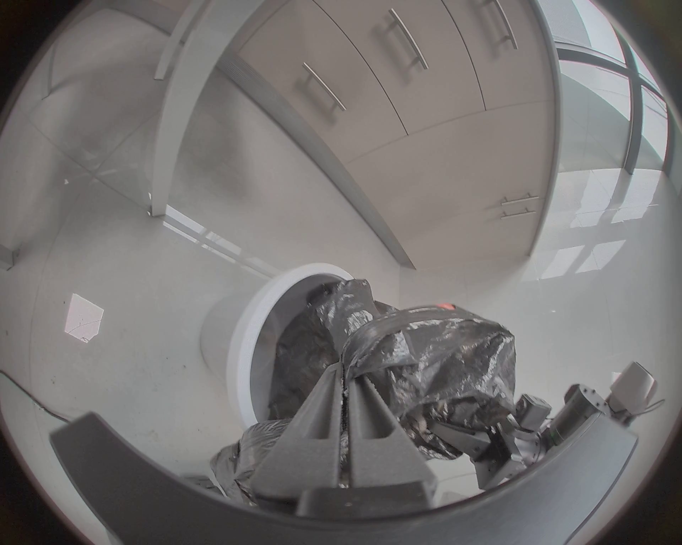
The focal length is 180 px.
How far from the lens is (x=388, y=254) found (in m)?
1.054

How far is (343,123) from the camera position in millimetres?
420

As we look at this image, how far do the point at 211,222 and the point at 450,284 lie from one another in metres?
1.077

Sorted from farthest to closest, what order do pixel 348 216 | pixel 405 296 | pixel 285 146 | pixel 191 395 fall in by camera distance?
1. pixel 405 296
2. pixel 348 216
3. pixel 285 146
4. pixel 191 395

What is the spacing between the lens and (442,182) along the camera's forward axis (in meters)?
0.526

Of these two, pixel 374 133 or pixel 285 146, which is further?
pixel 285 146

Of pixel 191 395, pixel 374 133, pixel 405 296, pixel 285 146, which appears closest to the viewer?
pixel 191 395

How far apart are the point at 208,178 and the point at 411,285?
3.536ft

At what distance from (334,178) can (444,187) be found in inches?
15.96

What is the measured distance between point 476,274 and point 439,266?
0.717 ft

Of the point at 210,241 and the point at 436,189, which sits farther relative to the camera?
the point at 436,189

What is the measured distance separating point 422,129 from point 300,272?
0.508 metres

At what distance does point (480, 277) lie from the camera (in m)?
0.836

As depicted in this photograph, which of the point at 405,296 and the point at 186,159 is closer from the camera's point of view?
the point at 186,159

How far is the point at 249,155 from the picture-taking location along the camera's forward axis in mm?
397

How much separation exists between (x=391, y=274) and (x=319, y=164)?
27.78 inches

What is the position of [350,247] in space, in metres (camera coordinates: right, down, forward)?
(0.040, -0.103, 0.728)

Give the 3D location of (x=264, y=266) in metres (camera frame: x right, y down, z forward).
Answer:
(-0.181, -0.017, 0.414)

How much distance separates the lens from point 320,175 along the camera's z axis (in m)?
0.631

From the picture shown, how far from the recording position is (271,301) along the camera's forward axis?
0.151 m

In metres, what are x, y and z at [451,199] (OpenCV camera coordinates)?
(0.399, -0.268, 0.577)

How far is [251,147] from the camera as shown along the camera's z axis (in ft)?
1.319

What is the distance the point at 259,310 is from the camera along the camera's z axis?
0.141 m
